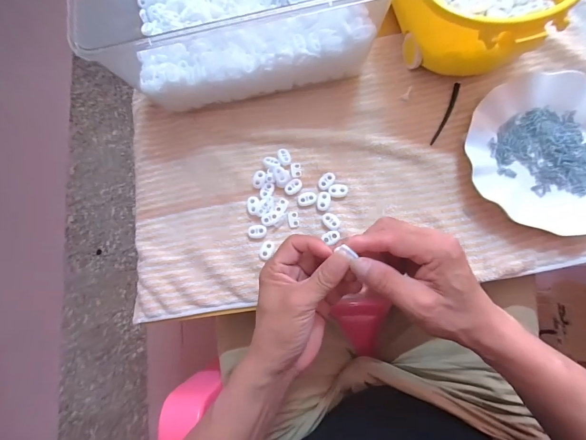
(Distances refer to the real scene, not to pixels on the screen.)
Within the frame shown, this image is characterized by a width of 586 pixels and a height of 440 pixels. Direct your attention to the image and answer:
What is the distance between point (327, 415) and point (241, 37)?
1.519 ft

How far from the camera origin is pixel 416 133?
1.245 feet

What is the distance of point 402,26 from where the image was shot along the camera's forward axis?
384 mm

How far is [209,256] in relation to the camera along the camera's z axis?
37.1cm

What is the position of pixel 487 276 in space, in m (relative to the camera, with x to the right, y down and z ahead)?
(0.209, 0.061, 0.338)

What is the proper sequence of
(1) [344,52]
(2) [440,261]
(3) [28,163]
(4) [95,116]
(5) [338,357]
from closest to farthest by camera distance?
(2) [440,261] → (1) [344,52] → (5) [338,357] → (3) [28,163] → (4) [95,116]

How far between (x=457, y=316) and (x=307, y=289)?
0.384 ft

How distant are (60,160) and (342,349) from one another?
108.3cm

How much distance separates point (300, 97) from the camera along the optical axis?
413 mm

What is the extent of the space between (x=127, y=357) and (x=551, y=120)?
3.328ft

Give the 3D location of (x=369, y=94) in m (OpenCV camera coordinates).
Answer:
(0.097, -0.159, 0.397)

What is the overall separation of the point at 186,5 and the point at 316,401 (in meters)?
0.51

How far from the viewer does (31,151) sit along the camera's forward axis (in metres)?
0.93

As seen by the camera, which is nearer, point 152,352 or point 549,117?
point 549,117

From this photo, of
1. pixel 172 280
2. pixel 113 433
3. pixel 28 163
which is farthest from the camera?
pixel 28 163

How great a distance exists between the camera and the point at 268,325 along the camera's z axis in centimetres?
27.5

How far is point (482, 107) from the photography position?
0.35m

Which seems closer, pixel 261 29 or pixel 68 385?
pixel 261 29

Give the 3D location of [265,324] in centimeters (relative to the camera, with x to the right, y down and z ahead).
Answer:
(-2.4, 9.3, 27.9)

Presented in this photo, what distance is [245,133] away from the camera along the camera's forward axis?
0.40 metres

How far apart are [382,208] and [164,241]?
264 mm

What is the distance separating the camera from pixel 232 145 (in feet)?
1.31
